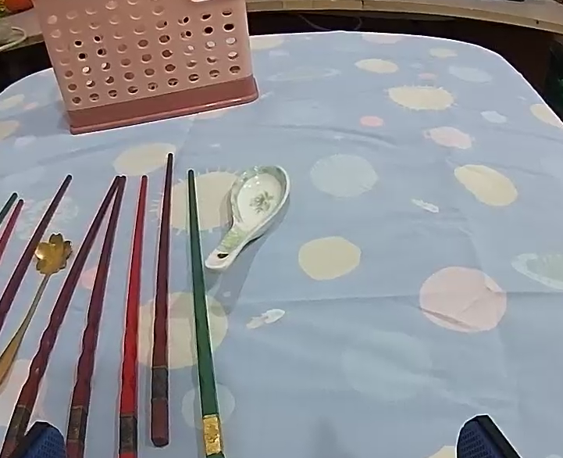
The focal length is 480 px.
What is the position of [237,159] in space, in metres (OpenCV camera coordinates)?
(-0.033, -0.053, 0.364)

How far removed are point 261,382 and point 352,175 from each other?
0.568ft

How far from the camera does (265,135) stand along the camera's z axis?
390 millimetres

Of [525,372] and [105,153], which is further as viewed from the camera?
[105,153]

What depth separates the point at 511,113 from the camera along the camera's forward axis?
1.366 ft

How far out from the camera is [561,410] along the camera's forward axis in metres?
0.189

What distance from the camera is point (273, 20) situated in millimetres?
696

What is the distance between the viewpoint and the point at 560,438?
17.8cm

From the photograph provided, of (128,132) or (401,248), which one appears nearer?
(401,248)

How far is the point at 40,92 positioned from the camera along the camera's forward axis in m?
0.551

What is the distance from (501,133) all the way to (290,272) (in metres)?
0.244

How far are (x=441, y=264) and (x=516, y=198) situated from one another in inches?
3.84

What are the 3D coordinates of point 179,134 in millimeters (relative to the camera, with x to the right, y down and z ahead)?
(-86, -82, 406)

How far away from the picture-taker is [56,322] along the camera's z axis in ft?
0.819

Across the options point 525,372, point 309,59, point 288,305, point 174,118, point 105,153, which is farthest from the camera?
point 309,59

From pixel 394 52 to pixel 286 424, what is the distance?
1.554 feet

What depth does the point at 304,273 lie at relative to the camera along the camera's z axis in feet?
0.880

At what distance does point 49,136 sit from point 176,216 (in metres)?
0.223

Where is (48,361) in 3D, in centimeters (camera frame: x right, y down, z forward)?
(-12.5, 6.8, 23.1)

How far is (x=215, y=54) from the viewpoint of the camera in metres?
0.413

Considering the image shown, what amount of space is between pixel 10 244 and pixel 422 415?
0.294 meters

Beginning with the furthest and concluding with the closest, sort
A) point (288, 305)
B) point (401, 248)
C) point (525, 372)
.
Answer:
point (401, 248) > point (288, 305) > point (525, 372)
